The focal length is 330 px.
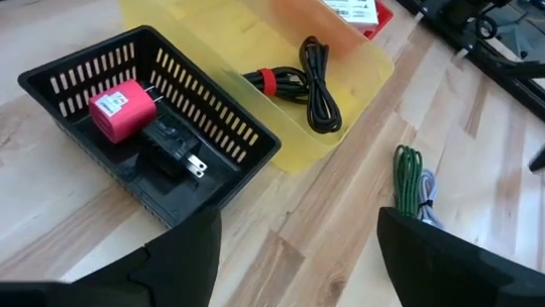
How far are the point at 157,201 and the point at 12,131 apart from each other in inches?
4.67

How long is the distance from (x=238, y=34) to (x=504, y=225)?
0.418 m

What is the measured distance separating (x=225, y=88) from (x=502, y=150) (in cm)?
46.4

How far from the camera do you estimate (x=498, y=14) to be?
0.602 metres

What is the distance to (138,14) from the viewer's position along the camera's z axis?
0.296 meters

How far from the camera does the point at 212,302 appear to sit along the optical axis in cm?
23.7

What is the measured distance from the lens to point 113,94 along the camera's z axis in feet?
0.832

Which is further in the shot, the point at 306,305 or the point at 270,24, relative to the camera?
the point at 270,24

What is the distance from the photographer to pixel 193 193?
0.275 metres

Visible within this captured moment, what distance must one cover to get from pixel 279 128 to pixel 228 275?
0.126 metres

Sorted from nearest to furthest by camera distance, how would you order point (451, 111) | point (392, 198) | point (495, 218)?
point (392, 198)
point (495, 218)
point (451, 111)

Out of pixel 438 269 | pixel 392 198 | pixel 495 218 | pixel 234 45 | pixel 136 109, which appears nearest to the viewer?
pixel 438 269

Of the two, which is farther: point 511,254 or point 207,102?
point 511,254

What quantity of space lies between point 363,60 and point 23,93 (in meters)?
0.343

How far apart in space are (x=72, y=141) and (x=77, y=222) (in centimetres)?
6.8

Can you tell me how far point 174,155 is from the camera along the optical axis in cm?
25.5

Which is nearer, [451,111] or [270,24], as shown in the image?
[270,24]

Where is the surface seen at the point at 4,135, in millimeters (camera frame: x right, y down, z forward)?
(-199, -13, 240)

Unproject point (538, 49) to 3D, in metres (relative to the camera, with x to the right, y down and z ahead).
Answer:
(2.543, -0.989, 3.131)

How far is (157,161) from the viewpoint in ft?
0.873

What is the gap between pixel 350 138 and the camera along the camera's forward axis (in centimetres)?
38.7

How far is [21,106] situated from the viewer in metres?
0.256

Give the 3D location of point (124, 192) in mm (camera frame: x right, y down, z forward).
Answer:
(-116, 31, 254)
